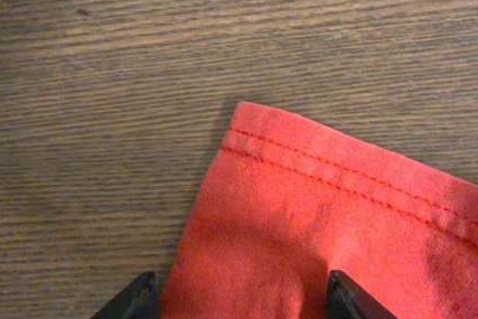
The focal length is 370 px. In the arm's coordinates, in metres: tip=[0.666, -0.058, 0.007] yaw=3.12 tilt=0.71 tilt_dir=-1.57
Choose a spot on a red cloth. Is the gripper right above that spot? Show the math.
Red cloth: pixel (476, 260)
Where the gripper would land: (242, 289)
Offset right in the image ≈ 0.063 m
Offset up in the image ≈ 0.007 m
Image right, in the arm's axes = (cos(yaw), sin(yaw)) = (cos(3.12), sin(3.12)) = (-1.000, 0.022)
Image up, in the arm's axes = (-sin(yaw), cos(yaw)) = (-0.022, -1.000)
Move = offset right × image right + offset up × image up = 0.063 × (-1.000, 0.022) + 0.007 × (-0.022, -1.000) = (-0.063, -0.006) m
Goal = tip + move = (0.666, -0.058) + (-0.063, -0.006) = (0.603, -0.064) m
Length of the move = √((-0.063)² + (-0.006)²) = 0.063 m
Lined up (within 0.02 m)? 0.063 ≥ 0.02, so no
